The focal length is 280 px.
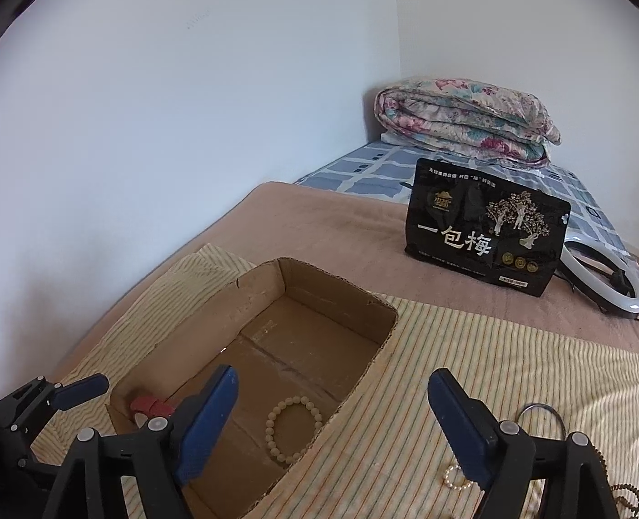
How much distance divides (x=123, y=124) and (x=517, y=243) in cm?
62.6

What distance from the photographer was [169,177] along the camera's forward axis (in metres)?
0.454

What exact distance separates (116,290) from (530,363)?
63.5 centimetres

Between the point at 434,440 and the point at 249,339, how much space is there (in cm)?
22.6

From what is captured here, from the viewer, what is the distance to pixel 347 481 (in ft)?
0.583

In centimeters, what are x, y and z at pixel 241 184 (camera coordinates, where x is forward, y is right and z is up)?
(62.3, -18.1, 17.9)

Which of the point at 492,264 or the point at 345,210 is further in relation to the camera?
the point at 345,210

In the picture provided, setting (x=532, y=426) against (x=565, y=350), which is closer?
(x=532, y=426)

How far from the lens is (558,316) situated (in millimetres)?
288

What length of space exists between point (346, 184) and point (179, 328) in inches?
22.45

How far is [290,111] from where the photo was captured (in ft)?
2.237

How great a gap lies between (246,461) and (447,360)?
0.747 ft

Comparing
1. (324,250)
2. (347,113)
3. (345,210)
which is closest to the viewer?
(324,250)

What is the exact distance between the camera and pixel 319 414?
0.738 ft

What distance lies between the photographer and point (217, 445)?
0.206m

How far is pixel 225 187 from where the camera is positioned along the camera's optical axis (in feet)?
1.912

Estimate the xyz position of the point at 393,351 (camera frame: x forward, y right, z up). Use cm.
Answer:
(28.4, 8.0, -9.9)

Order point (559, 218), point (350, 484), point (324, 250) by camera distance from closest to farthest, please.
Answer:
point (350, 484) → point (559, 218) → point (324, 250)

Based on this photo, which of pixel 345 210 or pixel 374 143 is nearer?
pixel 345 210

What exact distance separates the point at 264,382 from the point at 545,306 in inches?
15.58

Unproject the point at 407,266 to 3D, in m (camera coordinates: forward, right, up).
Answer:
(0.401, 0.130, -0.009)

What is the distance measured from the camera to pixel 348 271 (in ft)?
1.318

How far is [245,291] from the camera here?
1.033 feet
